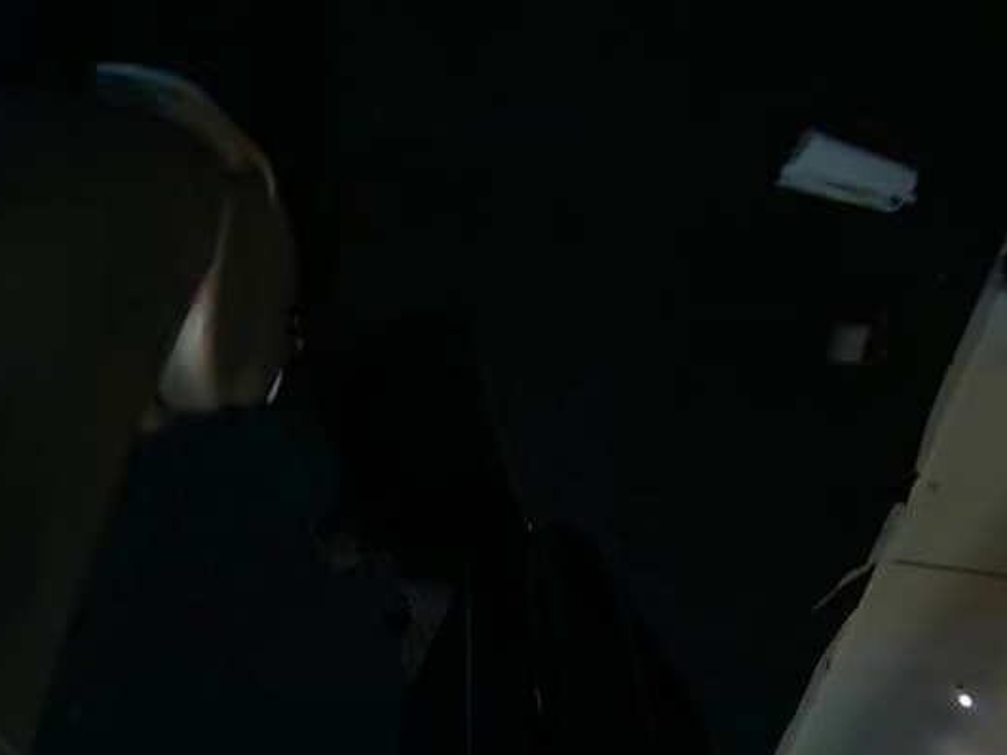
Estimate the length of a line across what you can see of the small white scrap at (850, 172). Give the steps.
Physical size ≈ 3.3 cm
Opposite edges: (843, 200), (856, 149)
Size in pixels = √((856 - 843)² + (200 - 149)²) = 53 px
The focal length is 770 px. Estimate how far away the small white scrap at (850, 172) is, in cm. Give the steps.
Depth = focal length × physical size / size in pixels = 770 × 3.3 / 53 = 47.9 cm
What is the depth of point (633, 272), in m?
0.514
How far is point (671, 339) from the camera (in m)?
0.538
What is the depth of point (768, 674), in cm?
70.3
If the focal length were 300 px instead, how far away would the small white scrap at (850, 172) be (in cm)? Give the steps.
Depth = focal length × physical size / size in pixels = 300 × 3.3 / 53 = 18.7 cm
